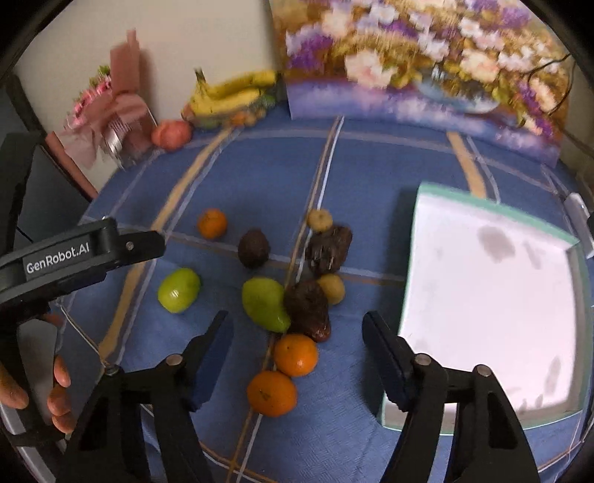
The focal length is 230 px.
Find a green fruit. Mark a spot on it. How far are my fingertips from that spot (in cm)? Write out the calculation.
Where the fingertips would meet: pixel (297, 318), depth ≈ 12.9 cm
Green fruit: pixel (263, 294), depth ≈ 18.2 cm
Forward = object depth − fingertip depth = 18.2 − 12.9 = 5.3 cm
Right of the fingertips ≈ -2.8 cm
Down from the fingertips ≈ -0.5 cm
Straight-line distance = √(forward² + right² + down²) = √(5.3² + (-2.8)² + (-0.5)²) = 6.0 cm
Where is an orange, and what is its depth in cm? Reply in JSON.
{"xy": [271, 391], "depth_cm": 14.3}
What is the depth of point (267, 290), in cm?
18.3
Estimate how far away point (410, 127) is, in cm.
30.6
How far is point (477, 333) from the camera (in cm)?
14.9
